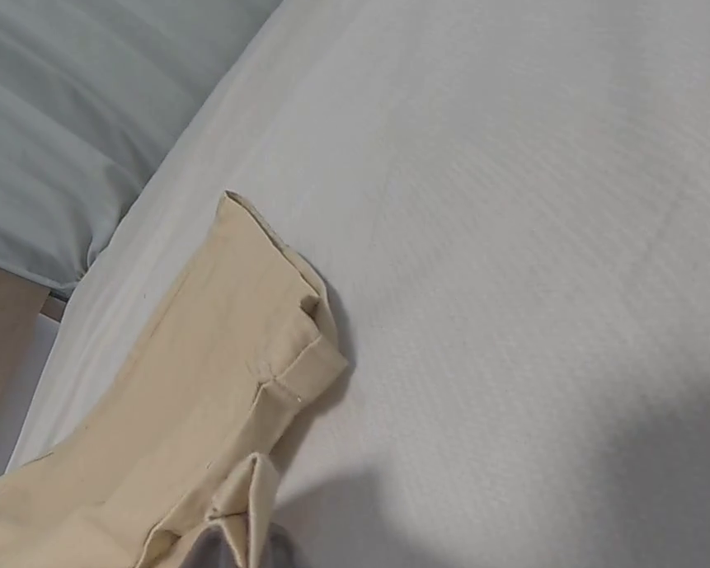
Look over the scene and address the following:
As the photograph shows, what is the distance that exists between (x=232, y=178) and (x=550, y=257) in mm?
321

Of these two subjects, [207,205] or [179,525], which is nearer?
[179,525]

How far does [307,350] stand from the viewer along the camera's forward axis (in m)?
0.125

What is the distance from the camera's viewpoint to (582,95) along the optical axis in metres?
0.127

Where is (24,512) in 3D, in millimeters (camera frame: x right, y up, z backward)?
(-275, -202, -266)

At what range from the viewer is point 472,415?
0.349 feet

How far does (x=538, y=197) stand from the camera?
0.403 feet

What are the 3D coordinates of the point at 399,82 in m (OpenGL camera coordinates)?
(0.027, 0.107, -0.223)

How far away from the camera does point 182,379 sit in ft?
0.687

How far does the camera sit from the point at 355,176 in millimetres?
210

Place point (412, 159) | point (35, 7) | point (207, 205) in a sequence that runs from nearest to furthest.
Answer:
1. point (412, 159)
2. point (207, 205)
3. point (35, 7)

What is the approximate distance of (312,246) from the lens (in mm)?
206

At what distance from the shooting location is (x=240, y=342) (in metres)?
0.185

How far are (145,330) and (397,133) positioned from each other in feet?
0.755

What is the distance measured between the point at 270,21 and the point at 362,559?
97.1 centimetres

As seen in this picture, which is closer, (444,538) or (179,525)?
(444,538)

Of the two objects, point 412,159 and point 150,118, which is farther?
point 150,118

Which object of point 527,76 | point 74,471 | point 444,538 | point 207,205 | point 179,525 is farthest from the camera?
point 207,205

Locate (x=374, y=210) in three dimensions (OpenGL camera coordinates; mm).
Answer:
(9, 31, -183)

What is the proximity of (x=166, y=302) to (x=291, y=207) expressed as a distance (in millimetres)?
127

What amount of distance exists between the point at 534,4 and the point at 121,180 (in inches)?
44.48

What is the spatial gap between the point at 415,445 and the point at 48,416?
0.698m

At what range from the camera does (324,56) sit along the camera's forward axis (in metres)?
0.351
